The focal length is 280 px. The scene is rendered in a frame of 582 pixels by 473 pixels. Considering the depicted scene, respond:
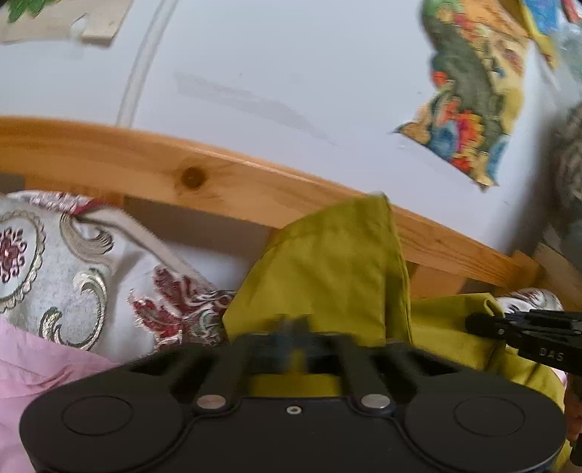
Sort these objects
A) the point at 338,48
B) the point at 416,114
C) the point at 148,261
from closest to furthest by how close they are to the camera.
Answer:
1. the point at 148,261
2. the point at 338,48
3. the point at 416,114

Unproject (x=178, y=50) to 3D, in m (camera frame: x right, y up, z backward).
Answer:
(-0.116, 0.195, -0.227)

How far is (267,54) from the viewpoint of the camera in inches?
9.82

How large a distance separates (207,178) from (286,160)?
105 millimetres

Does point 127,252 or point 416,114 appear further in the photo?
point 416,114

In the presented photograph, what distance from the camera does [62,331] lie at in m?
0.146

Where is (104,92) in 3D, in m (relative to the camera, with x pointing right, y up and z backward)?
(-0.200, 0.158, -0.223)

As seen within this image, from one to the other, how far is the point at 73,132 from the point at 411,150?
372 mm

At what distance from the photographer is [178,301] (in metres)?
0.224

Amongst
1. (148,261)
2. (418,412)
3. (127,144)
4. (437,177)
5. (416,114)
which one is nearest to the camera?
(418,412)

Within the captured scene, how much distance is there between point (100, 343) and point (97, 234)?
0.296 feet

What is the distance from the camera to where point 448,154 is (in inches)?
13.26

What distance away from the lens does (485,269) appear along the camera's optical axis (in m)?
0.342

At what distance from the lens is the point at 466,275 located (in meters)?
0.335

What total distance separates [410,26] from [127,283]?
0.417 m

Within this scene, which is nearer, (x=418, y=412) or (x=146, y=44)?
(x=418, y=412)

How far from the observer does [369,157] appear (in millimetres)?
318

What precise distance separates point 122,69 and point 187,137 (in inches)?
4.50

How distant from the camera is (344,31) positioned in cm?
25.0

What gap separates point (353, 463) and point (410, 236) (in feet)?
0.916

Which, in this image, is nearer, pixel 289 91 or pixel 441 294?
pixel 289 91

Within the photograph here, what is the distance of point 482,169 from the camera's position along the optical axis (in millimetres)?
357

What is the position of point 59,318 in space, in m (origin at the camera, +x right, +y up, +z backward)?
(-0.172, -0.057, -0.147)
